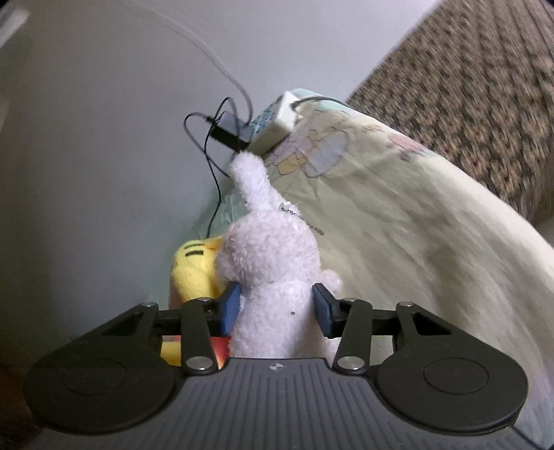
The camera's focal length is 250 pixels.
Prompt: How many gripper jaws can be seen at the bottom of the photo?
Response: Two jaws

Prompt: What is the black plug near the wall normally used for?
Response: Connecting a device to electric power

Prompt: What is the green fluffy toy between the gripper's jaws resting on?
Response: The fluffy toy between the jaws is white, not green, and it is resting on a pale sheet.

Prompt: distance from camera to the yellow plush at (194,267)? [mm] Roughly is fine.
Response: 175

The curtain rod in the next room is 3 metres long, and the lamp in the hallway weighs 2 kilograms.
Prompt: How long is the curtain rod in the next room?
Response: The curtain rod in the next room is 3 metres long.

